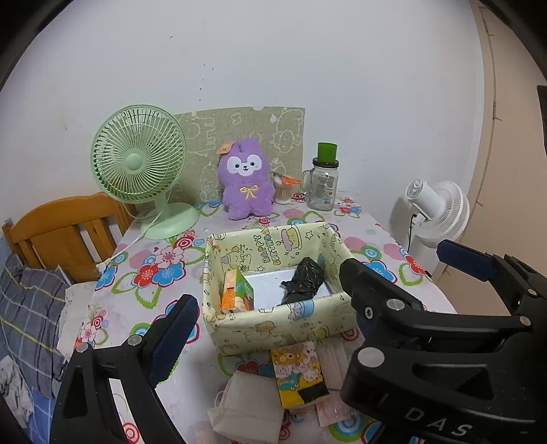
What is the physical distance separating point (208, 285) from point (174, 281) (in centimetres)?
17.1

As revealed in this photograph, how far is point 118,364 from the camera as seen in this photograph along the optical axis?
52 millimetres

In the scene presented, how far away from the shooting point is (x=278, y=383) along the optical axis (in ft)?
0.606

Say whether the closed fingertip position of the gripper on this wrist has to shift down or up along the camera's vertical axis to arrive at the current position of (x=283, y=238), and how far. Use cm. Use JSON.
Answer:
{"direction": "up", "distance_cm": 3.6}

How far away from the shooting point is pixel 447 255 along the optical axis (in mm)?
125

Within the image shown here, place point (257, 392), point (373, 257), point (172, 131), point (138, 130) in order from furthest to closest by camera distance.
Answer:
point (373, 257), point (172, 131), point (138, 130), point (257, 392)

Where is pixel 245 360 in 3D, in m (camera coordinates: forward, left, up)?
(0.242, 0.040, -0.160)

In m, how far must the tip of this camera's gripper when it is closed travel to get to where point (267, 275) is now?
0.229

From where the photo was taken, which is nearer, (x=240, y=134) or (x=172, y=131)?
(x=172, y=131)

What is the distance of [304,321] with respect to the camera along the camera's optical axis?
0.709ft

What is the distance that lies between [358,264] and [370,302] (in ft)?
0.089

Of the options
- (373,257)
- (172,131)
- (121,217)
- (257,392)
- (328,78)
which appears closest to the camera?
(257,392)

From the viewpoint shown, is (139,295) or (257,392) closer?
(257,392)

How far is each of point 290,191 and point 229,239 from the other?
0.336m

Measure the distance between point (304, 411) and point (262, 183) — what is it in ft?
1.598

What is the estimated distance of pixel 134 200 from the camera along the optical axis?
37.9 centimetres

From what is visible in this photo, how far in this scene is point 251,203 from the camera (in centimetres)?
52.0

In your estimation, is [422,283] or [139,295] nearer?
[139,295]

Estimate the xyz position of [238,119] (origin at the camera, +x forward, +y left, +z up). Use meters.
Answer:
(0.516, 0.105, 0.334)

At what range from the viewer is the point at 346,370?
0.223 metres

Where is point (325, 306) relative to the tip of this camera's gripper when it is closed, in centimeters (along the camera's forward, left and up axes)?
(7.9, -5.2, -3.6)

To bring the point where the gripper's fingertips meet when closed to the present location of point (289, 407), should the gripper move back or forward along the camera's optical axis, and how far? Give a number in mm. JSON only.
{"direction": "forward", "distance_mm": 32}

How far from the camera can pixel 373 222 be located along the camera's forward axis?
0.534 metres

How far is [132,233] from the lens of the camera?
485mm

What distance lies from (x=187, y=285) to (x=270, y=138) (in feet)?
1.502

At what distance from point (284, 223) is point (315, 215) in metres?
0.097

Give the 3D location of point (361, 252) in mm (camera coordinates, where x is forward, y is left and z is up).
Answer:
(427, -186, -29)
